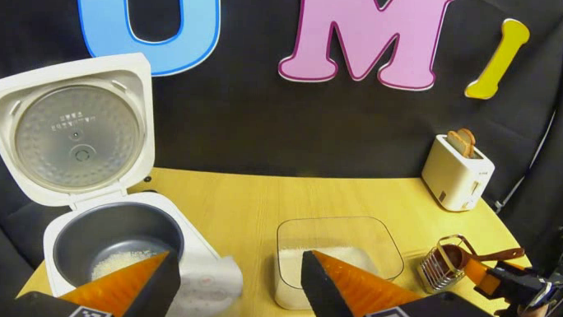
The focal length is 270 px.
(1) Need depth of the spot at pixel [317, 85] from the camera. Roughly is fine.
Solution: Around 522 millimeters
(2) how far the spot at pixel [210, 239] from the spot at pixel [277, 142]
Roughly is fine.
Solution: Around 303 millimeters
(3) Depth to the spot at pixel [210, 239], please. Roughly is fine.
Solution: Around 538 millimeters
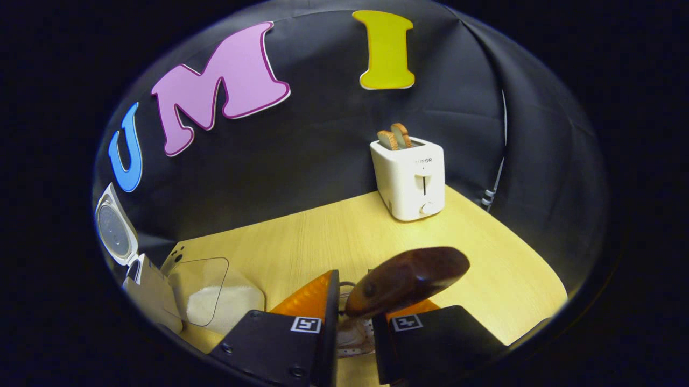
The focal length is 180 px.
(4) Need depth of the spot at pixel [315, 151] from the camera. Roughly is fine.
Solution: Around 410 millimeters
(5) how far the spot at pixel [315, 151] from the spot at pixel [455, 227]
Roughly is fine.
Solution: Around 376 millimeters
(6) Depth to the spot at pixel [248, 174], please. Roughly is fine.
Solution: Around 393 millimeters
